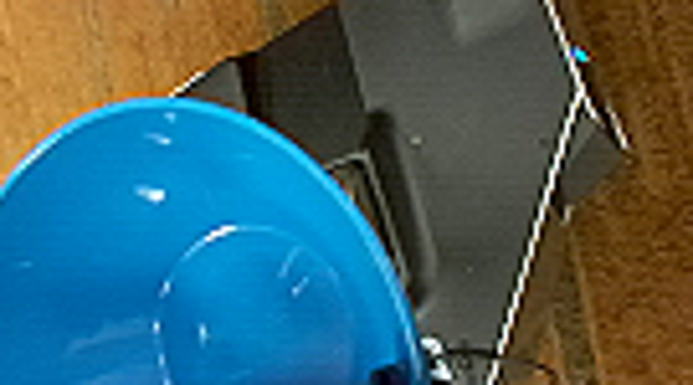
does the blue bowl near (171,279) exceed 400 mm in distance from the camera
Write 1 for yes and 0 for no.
0
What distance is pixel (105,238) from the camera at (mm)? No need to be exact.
173 mm
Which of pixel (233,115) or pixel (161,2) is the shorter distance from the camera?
pixel (233,115)
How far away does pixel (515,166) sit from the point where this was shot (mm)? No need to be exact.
476 mm
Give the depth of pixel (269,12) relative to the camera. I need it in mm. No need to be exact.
967 mm
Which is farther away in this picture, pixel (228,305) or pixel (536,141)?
pixel (536,141)
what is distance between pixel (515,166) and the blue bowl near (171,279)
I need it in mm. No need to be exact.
379 mm
